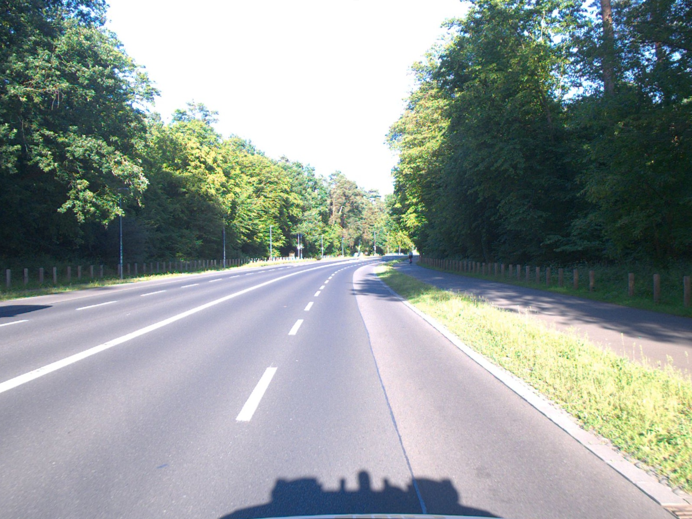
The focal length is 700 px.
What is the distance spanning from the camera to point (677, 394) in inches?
285

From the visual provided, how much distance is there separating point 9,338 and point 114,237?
38.1m

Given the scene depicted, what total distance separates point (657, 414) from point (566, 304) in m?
13.0

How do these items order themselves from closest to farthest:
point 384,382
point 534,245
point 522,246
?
point 384,382 → point 534,245 → point 522,246

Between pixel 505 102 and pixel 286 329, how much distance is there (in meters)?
24.8

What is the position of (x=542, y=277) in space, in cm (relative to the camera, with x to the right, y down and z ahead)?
(876, 77, 3111)

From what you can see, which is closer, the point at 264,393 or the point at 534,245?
the point at 264,393

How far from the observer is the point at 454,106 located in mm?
34940

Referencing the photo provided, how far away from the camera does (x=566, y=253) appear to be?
112 feet

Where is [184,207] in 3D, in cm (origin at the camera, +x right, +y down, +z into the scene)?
(-1603, -490, 6972)

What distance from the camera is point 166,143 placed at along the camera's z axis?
71545 mm

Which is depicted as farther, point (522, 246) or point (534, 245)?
point (522, 246)

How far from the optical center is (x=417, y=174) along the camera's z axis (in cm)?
5991

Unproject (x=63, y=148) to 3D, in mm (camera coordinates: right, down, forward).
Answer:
(-12495, -4682, 30962)

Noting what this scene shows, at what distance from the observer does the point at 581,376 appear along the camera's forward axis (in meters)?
8.22

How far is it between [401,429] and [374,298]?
56.4 feet

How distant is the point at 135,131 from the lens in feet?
115

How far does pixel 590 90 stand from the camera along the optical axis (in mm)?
22341

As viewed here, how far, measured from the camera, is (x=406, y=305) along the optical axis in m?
20.3

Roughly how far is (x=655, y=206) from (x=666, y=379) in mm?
14349

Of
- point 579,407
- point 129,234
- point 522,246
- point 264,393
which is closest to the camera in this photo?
point 579,407

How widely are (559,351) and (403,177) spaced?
46.5 m
